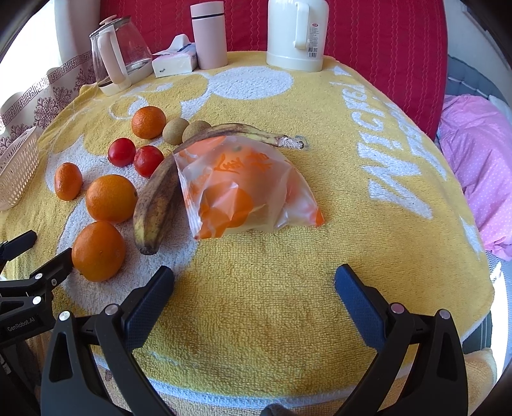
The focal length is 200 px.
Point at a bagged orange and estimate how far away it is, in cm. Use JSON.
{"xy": [239, 185], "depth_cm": 8.8}
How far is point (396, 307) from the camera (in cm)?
6.0
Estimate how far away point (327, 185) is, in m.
0.144
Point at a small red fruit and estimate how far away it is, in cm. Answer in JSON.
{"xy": [148, 156], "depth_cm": 13.7}
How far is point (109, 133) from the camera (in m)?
0.202
